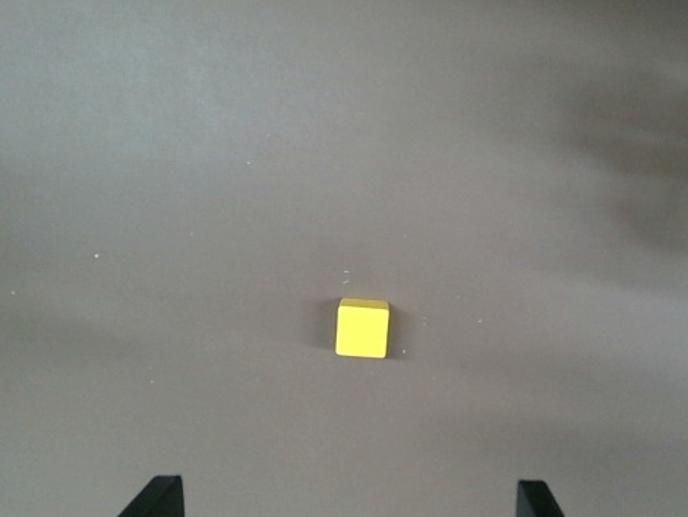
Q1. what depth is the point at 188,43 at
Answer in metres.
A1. Approx. 0.599 metres

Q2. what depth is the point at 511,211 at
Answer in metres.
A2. Approx. 0.581 metres

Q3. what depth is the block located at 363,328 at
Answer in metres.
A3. Approx. 0.557 metres

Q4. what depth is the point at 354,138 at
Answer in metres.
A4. Approx. 0.591 metres

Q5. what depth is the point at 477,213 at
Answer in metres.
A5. Approx. 0.585 metres

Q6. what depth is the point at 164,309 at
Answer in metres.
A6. Approx. 0.630 metres

